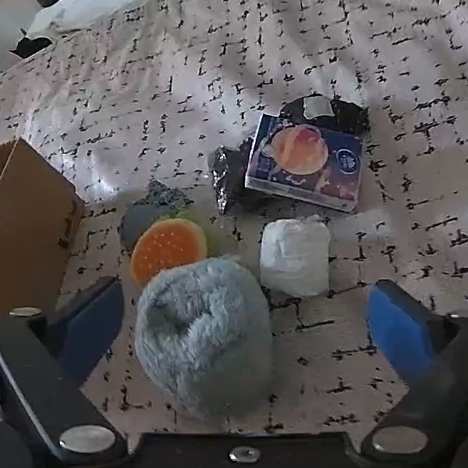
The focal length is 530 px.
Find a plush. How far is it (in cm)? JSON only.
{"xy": [204, 333], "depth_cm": 25.9}
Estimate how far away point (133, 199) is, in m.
0.441
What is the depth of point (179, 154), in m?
0.460
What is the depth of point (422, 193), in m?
0.327
